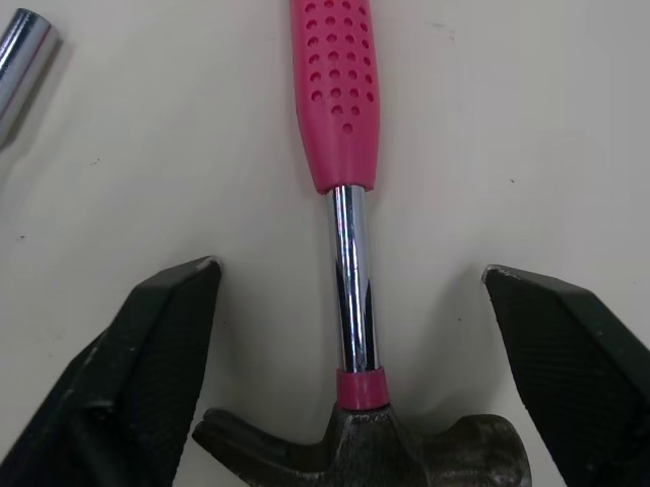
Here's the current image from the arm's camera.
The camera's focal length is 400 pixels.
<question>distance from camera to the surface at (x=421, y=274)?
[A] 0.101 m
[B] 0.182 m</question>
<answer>A</answer>
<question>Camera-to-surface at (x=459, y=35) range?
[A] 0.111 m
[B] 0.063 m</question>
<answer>A</answer>
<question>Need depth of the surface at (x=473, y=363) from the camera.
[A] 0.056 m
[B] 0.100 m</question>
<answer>B</answer>
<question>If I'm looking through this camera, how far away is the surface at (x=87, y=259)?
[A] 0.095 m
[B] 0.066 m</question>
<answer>A</answer>
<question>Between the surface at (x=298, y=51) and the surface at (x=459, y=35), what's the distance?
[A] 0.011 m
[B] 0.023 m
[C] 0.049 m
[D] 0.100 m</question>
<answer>C</answer>
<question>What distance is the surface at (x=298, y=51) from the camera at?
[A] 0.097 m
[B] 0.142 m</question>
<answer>A</answer>
